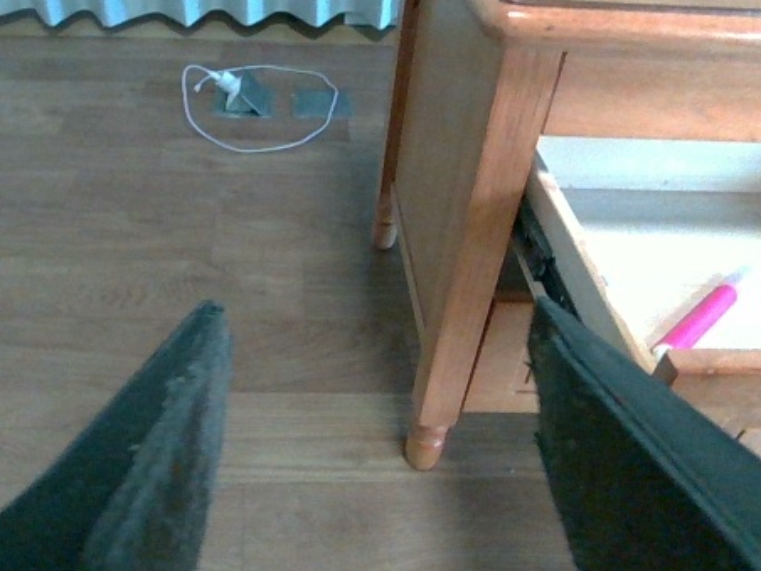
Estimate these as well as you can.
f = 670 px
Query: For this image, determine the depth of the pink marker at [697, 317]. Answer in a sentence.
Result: The depth of the pink marker at [697, 317] is 45.1cm.
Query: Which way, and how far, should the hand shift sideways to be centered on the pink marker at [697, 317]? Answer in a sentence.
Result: To line the gripper up with the pink marker at [697, 317], it needs to move 25.8cm right.
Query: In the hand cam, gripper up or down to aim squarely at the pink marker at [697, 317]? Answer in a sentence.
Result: Judging by the wrist camera, the tool tip reaches alignment with the pink marker at [697, 317] by moving down.
